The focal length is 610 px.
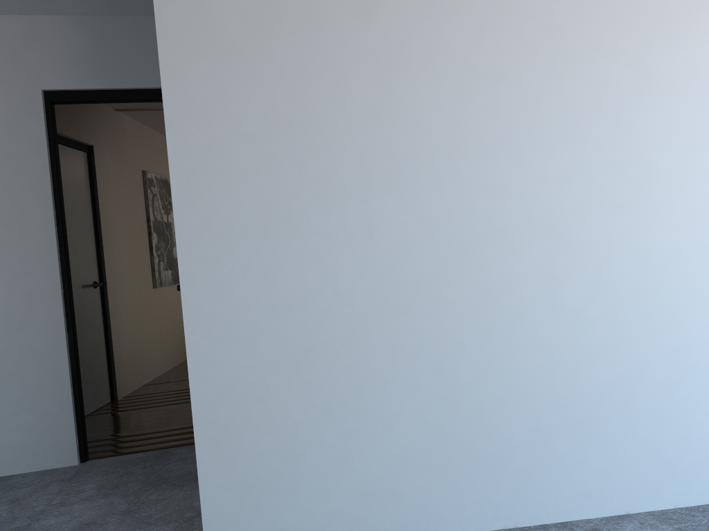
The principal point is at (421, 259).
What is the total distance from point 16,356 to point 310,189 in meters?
2.30

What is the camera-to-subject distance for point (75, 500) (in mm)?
2867

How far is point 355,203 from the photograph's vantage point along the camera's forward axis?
7.14 feet

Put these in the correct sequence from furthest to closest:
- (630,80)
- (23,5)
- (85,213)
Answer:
(85,213) → (23,5) → (630,80)

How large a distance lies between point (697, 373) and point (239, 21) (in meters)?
2.11

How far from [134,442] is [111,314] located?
5.39ft

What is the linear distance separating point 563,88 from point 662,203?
56 cm

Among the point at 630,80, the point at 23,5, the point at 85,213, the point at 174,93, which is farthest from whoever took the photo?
the point at 85,213

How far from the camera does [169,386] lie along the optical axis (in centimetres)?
538

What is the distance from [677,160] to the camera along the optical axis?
2272 mm

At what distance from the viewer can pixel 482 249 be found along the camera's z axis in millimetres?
2218

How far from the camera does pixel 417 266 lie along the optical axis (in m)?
2.20

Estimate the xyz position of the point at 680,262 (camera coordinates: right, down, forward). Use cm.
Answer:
(97, 1, 228)

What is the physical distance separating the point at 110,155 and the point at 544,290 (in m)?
4.47

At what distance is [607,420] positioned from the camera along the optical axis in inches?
89.3

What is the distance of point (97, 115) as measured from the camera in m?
5.07

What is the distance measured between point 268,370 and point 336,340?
26cm

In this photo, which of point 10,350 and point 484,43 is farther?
point 10,350

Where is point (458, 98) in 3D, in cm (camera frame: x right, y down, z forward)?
(13, -58, 220)

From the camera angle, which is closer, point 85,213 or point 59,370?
point 59,370

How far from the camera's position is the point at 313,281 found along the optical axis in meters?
2.17

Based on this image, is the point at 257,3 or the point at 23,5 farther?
the point at 23,5

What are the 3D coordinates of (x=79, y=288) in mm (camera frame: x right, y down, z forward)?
(-2589, 221, 4607)
